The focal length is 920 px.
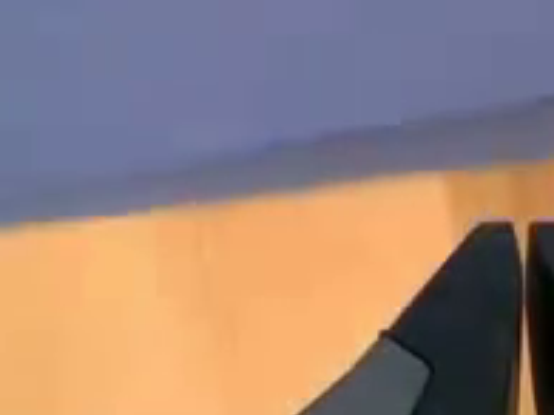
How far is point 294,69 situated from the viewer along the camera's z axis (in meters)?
0.14

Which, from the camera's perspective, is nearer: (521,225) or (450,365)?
(450,365)

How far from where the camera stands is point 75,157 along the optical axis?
0.14m

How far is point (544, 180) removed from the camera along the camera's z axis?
0.14m

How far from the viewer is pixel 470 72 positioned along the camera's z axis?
0.14 meters

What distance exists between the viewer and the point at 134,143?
0.14 m

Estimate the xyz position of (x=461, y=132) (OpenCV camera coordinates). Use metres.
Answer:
(0.029, -0.012, 0.141)

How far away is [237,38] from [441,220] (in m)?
0.04

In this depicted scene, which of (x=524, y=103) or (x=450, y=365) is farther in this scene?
(x=524, y=103)

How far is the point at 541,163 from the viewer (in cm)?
14.1

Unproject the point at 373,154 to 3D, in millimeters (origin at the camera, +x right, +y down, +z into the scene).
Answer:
(15, -8, 143)

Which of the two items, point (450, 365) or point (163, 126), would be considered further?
point (163, 126)

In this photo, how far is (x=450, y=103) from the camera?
0.457 ft

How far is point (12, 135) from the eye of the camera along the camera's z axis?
0.475 feet

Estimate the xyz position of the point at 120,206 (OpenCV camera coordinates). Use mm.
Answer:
(-23, -1, 147)

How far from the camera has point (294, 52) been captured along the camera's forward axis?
138mm

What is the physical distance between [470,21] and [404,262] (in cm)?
3.9

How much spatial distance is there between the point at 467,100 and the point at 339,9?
2.4 centimetres

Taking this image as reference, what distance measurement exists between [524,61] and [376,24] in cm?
2.3

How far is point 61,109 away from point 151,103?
0.01m
